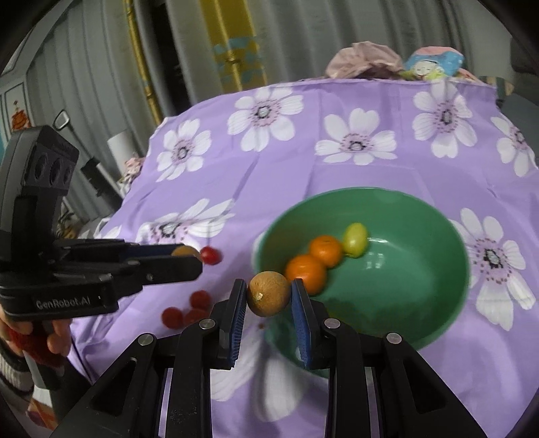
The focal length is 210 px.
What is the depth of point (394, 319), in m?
0.175
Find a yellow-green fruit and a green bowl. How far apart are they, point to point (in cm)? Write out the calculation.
Yellow-green fruit: at (355, 238), depth ≈ 24.4 cm
Green bowl: at (370, 193), depth ≈ 23.7 cm
Gap in the image plane ≈ 6.0 cm
Depth gap = 24.4 - 23.7 = 0.7 cm
Straight-line distance = √(gap in the image plane² + depth gap²) = √(6.0² + 0.7²) = 6.0 cm
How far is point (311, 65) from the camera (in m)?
0.782
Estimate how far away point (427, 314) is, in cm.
15.6
